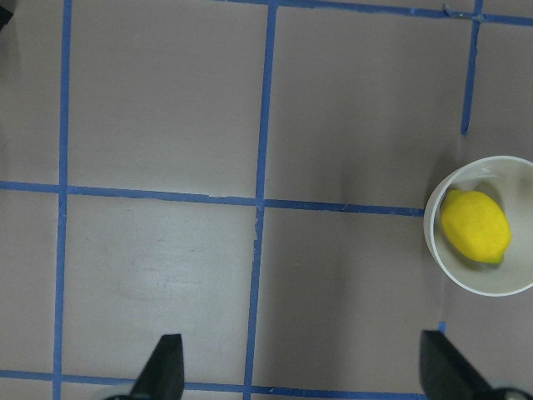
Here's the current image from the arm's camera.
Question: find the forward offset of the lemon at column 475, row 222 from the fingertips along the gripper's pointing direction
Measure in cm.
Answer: 27 cm

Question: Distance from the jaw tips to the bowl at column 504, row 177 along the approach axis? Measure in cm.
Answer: 30 cm

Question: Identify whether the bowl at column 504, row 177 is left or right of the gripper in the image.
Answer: right

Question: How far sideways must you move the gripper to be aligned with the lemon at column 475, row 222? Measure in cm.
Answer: right 21 cm

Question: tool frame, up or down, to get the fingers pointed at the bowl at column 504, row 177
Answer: up

